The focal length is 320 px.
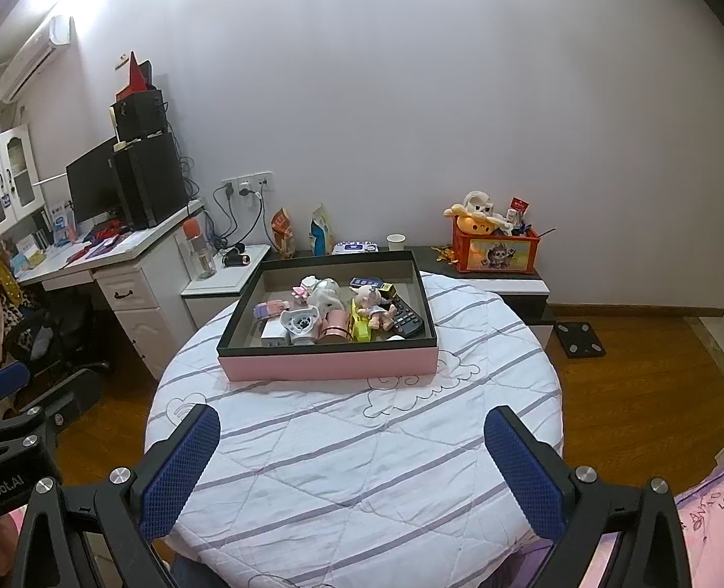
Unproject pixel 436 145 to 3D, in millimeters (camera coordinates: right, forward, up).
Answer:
(299, 1150, 598)

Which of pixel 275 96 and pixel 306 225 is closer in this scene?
pixel 275 96

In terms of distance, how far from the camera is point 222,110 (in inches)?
43.23

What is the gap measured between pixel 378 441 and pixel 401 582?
15.4cm

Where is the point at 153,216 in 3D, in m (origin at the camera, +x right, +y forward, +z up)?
(-0.819, 1.037, 0.326)

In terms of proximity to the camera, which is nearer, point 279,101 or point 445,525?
point 445,525

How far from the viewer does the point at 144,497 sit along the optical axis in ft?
0.178

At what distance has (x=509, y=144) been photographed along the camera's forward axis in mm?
1102

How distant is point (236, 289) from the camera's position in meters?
1.141

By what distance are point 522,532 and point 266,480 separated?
0.863 feet

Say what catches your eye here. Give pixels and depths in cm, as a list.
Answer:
- black remote control (410,319): 45.0 cm
- small doll (374,303): 45.7 cm
- copper-coloured ribbed cylinder (336,332): 39.8 cm
- shallow rectangular tray (328,365): 37.8 cm

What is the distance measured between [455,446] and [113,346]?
2145 millimetres

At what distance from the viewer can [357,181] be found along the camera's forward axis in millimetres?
1262

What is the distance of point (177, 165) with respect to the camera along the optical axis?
1.150 metres

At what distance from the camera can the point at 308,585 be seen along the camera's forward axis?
0.181m

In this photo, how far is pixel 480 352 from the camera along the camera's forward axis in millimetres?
405

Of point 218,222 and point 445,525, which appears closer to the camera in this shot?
point 445,525

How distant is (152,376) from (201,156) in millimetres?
1132
